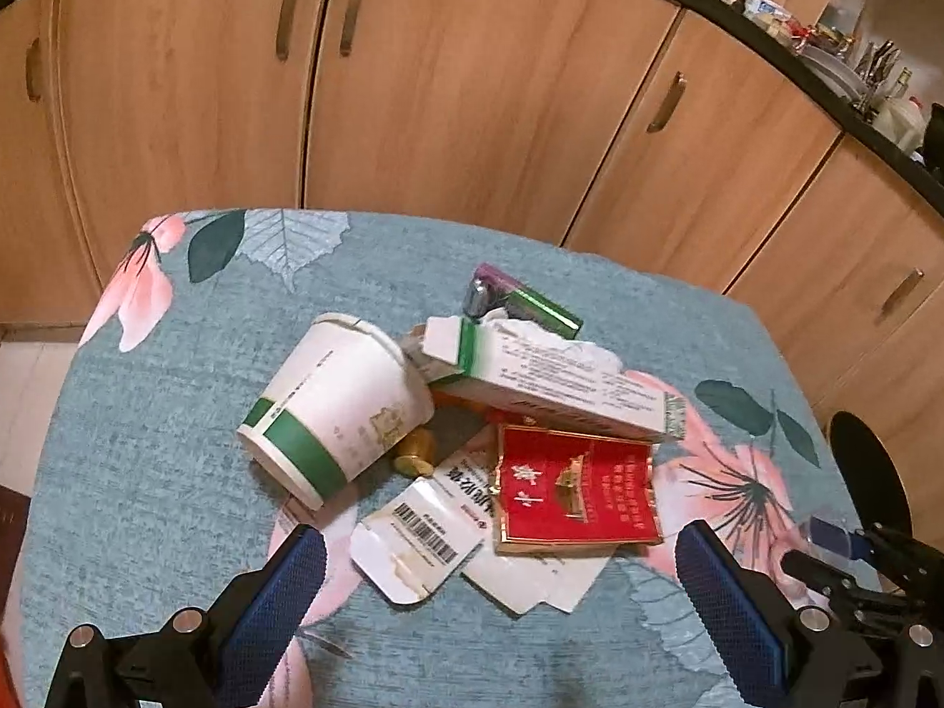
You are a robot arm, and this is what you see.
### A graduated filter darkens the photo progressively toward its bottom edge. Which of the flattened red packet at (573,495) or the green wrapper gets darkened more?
The flattened red packet.

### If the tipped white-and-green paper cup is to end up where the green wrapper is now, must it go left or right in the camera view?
Right.

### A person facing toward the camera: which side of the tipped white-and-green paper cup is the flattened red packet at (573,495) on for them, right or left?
Left.

